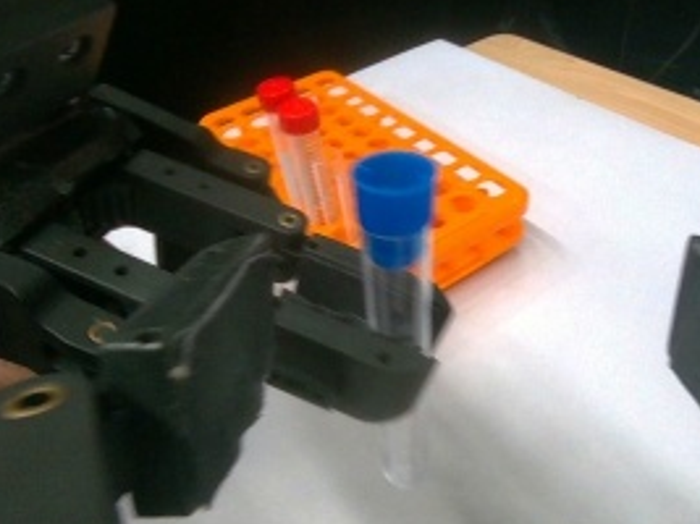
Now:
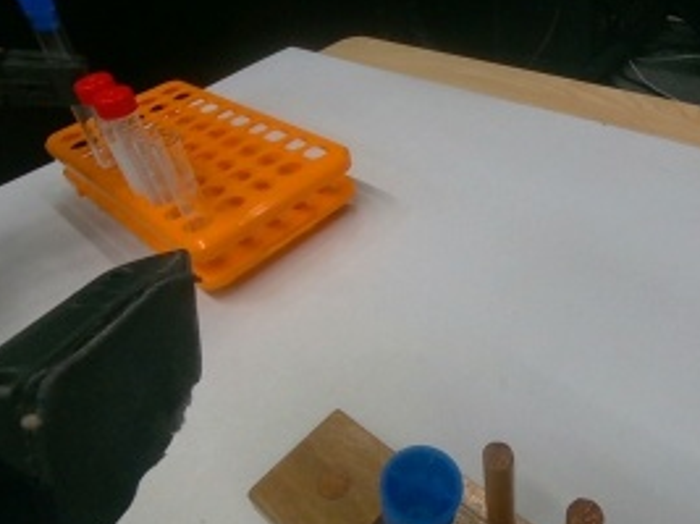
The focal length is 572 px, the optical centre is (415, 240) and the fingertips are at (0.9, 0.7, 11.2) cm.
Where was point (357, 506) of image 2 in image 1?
out of view
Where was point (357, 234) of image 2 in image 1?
[520, 285]
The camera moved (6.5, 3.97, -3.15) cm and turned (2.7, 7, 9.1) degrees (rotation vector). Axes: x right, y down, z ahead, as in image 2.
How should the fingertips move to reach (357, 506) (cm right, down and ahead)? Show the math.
Same point in image 1: out of view, so can't triangulate
Depth by eye ≈ 14.9 cm
Right of the camera = (x − centre x) × depth ÷ focal length = (357 − 415) × 14.9 ÷ 572 = -1.5 cm
Down from the camera = (y − centre y) × depth ÷ focal length = (506 − 240) × 14.9 ÷ 572 = 6.9 cm
Offset = (right, down, depth) − fingertips = (-1.5, 6.9, 14.9) − (0.9, 0.7, 11.2) = (-2.4, 6.2, 3.7) cm
If I closed now, would that point be between the fingertips? no
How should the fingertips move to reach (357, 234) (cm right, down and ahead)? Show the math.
Same point in image 1: (520, 285)
Lens distortion: small
Without the rotation = (520, 285) rotated by (-2.7, -7, -9.1) degrees = (457, 300)
Shift in x = 457 − 357 = 100 px
Pixels from centre = 457 − 415 = 42 px
Depth = (focal length × move right − pixels from centre × move ahead) ÷ shift = (572 × 6.5 − 42 × (-3.15)) ÷ 100 = (3718 − (-132.3)) ÷ 100 = 3850.3 ÷ 100 = 38.5 cm
Right of the camera = (x − centre x) × depth ÷ focal length = (357 − 415) × 38.5 ÷ 572 = -3.9 cm
Down from the camera = (y − centre y) × depth ÷ focal length = (234 − 240) × 38.5 ÷ 572 = -0.4 cm
Offset = (right, down, depth) − fingertips = (-3.9, -0.4, 38.5) − (0.9, 0.7, 11.2) = (-4.8, -1.1, 27.3) cm
If I closed now, would that point be between the fingertips? no
